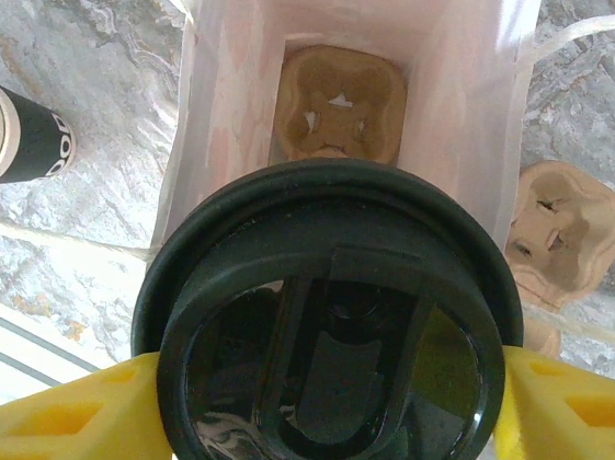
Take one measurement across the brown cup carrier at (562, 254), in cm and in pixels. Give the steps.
Real span ≈ 11.9 cm
Opposite edges: (552, 311), (579, 170)
Apparent span = √((579 - 552)² + (311 - 170)²) = 144 px
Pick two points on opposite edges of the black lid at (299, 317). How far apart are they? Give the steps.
Real span ≈ 8.4 cm
Opposite edges: (135, 317), (520, 317)
Apparent span = 520 - 135 = 385 px
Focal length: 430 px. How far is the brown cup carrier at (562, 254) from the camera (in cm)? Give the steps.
Distance = focal length × real span / apparent span = 430 × 11.9 / 144 = 35.5 cm
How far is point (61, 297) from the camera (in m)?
0.396
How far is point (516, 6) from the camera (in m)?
0.149
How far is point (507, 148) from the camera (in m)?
0.146
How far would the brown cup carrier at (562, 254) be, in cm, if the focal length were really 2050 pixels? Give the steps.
Distance = focal length × real span / apparent span = 2050 × 11.9 / 144 = 169.4 cm
